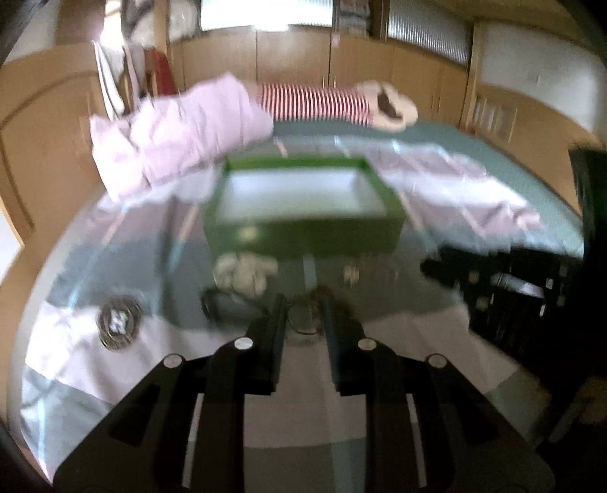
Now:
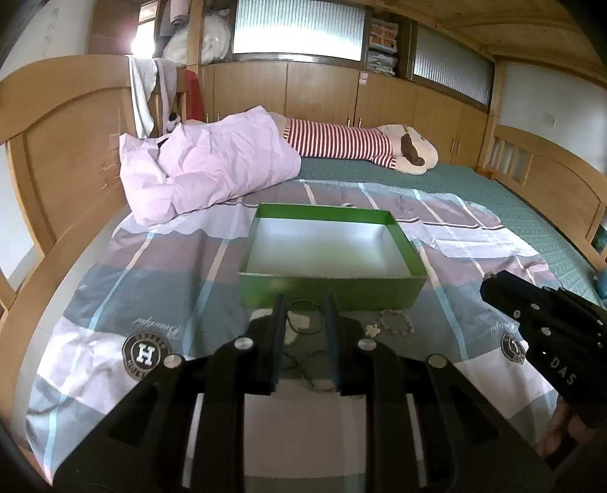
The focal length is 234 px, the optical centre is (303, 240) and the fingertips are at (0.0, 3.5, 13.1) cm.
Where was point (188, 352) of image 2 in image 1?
[156, 309]
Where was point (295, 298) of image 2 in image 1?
[265, 244]
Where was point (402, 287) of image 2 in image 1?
[381, 229]
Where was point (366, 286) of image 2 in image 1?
[343, 230]
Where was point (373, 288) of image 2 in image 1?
[350, 231]
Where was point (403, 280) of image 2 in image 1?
[381, 222]
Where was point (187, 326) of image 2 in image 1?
[158, 287]
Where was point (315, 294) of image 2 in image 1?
[288, 240]
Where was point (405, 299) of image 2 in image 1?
[385, 242]
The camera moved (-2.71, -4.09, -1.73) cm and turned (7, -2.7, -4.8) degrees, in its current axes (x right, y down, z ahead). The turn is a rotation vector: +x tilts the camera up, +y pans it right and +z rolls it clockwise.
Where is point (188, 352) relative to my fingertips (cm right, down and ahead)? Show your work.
Match in image 1: (156, 309)
Lens distortion: too large to triangulate
Estimated depth ≈ 24.4 cm
Right of the camera ≈ -14.5 cm
Down from the camera ≈ 14.1 cm
Offset = (right, down, depth) - fingertips = (-14.5, 14.1, 24.4) - (0.0, 3.5, 13.1) = (-14.5, 10.6, 11.3) cm
Between the fingers? no
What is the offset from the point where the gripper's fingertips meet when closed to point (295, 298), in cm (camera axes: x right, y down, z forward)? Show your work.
Match in image 1: (265, 244)
Lens distortion: too large to triangulate
Estimated depth ≈ 32.1 cm
Right of the camera = (x - centre x) · depth / focal length = (295 - 303) · 32.1 / 234 = -1.1 cm
Down from the camera = (y - centre y) · depth / focal length = (298 - 240) · 32.1 / 234 = 8.0 cm
Offset = (right, down, depth) - fingertips = (-1.1, 8.0, 32.1) - (0.0, 3.5, 13.1) = (-1.1, 4.5, 19.0) cm
Between the fingers? no
